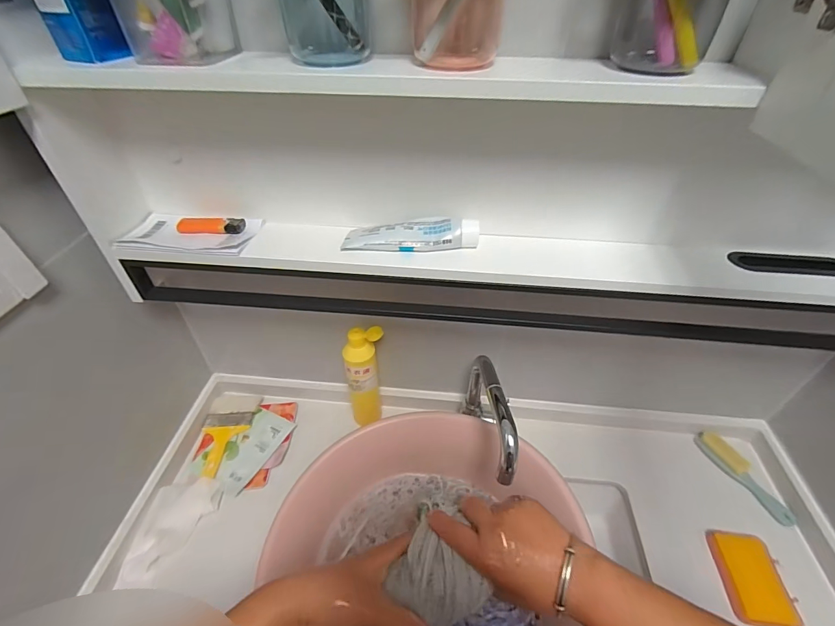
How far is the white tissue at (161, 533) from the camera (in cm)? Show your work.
Opposite edges: (208, 478), (114, 587)
Physical size across the line of sight ≈ 22.3 cm
Size in the image = √((208 − 114)² + (587 − 478)²) = 144 px
Focal length ≈ 400 px
Depth = focal length × physical size / size in the image = 400 × 22.3 / 144 = 61.9 cm
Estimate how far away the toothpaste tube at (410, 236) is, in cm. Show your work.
Opposite edges: (346, 235), (479, 234)
Physical size across the line of sight ≈ 16.3 cm
Size in the image = √((479 − 346)² + (235 − 234)²) = 133 px
Depth = focal length × physical size / size in the image = 400 × 16.3 / 133 = 49.0 cm
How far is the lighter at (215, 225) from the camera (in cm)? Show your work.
Opposite edges: (175, 225), (246, 225)
Physical size across the line of sight ≈ 9.2 cm
Size in the image = 246 − 175 = 71 px
Depth = focal length × physical size / size in the image = 400 × 9.2 / 71 = 51.8 cm
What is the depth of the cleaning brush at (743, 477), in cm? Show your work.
Opposite edges: (697, 433), (795, 523)
Physical size across the line of sight ≈ 23.0 cm
Size in the image = √((795 − 697)² + (523 − 433)²) = 133 px
Depth = focal length × physical size / size in the image = 400 × 23.0 / 133 = 69.2 cm
